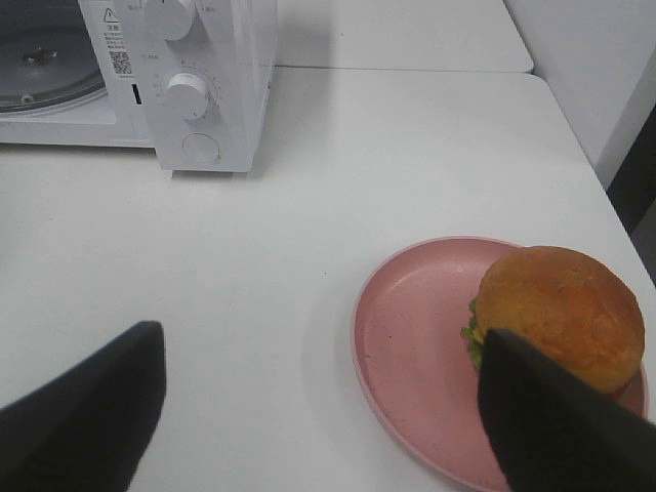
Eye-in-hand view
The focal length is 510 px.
Should the TCP slide left or right to align with the burger? right
